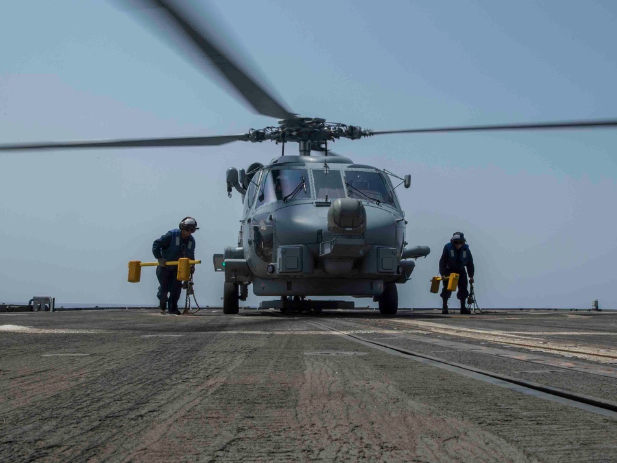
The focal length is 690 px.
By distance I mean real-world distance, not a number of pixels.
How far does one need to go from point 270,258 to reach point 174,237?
6.10 ft

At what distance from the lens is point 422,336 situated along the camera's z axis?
594 cm

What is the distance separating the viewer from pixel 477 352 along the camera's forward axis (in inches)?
171

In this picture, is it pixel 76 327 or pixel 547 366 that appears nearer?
pixel 547 366

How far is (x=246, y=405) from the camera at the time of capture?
2301mm

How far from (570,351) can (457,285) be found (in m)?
11.6

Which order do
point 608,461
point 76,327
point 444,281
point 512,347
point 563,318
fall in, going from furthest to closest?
1. point 444,281
2. point 563,318
3. point 76,327
4. point 512,347
5. point 608,461

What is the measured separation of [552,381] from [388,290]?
37.0 ft

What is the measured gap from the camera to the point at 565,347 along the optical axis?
473 cm

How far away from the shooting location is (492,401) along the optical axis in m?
2.37

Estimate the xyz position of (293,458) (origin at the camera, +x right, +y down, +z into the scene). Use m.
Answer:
(-0.03, 0.53, 1.60)

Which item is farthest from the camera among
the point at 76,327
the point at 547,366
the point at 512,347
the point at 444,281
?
the point at 444,281

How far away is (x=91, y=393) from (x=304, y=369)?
1144 millimetres

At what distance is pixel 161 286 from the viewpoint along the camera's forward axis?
13224 mm

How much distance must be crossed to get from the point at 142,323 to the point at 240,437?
6933 mm

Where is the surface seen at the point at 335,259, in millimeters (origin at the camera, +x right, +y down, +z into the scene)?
(479, 502, 12211)

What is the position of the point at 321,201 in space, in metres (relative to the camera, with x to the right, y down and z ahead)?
(0.24, -0.55, 12.85)

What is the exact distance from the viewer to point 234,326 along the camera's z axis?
773 cm

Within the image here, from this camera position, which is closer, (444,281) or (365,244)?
(365,244)

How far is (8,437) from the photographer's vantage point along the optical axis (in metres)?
1.77

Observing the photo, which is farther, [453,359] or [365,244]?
[365,244]

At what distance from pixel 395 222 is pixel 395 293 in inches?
75.5

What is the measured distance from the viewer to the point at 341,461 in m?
1.56
